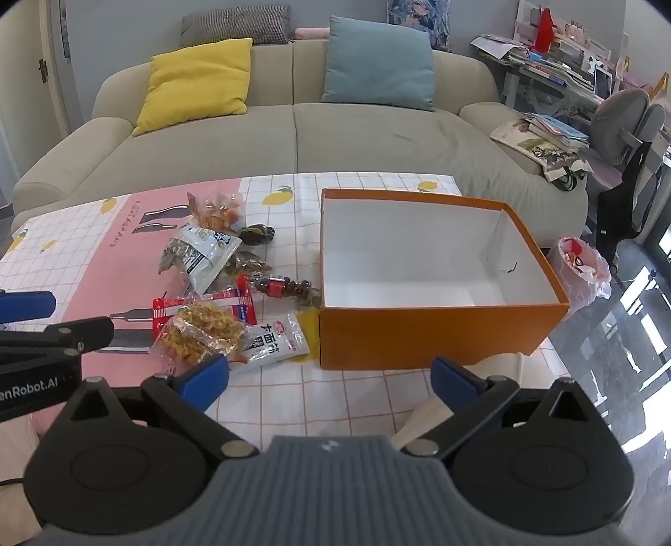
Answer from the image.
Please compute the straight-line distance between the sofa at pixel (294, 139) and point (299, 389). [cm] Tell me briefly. The real-world distance between the sofa at pixel (294, 139) and point (299, 389) is approximately 73.2 centimeters.
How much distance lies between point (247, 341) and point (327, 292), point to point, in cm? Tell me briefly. The estimated distance from point (327, 292) to point (247, 341) is 13.6 centimeters.
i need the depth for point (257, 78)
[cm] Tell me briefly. From where the picture was taken, point (257, 78) is about 104.8 centimeters away.
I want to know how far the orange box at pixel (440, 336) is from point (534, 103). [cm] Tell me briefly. The straight-line distance between the orange box at pixel (440, 336) and point (534, 103) is 152.7 centimeters.
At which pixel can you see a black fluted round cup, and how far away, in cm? I can't spot any black fluted round cup.
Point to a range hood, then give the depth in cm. No range hood in view, so I can't say.
